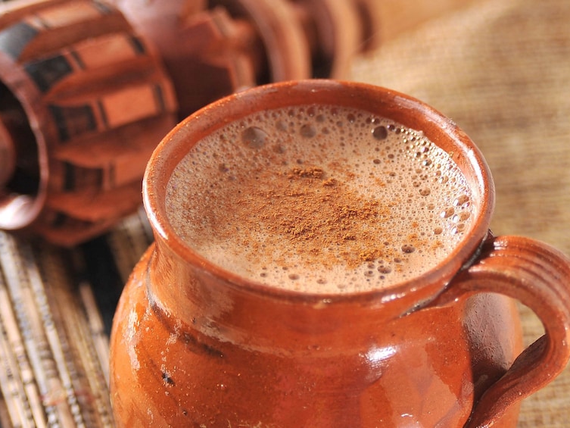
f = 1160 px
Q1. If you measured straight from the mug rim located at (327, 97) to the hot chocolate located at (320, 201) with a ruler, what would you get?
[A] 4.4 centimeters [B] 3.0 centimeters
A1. [B]

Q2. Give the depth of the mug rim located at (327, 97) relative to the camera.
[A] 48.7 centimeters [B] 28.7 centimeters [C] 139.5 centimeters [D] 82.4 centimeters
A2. [B]

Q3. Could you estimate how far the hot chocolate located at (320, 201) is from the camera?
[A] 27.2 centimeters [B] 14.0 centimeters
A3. [A]

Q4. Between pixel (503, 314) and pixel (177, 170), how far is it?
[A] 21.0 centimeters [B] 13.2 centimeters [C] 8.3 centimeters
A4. [C]

